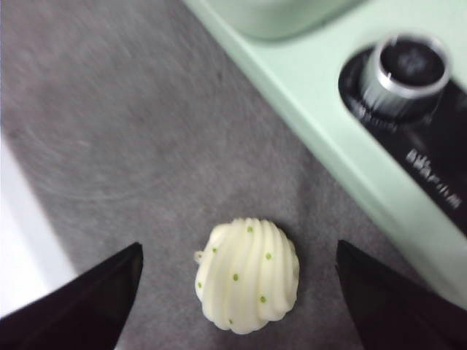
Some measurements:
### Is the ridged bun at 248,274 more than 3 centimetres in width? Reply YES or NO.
YES

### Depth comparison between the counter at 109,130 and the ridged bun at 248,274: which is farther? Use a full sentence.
Of the two, the counter at 109,130 and the ridged bun at 248,274, the farther is the counter.

